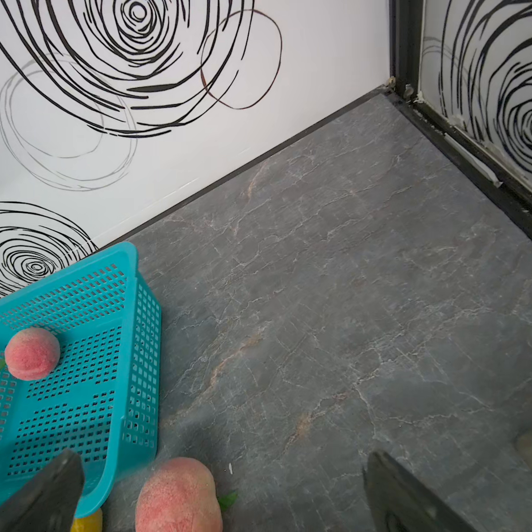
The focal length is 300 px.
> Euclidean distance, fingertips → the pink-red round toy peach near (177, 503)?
21cm
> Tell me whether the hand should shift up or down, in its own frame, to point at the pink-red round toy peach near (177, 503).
down
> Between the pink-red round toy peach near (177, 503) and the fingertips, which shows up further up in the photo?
the fingertips
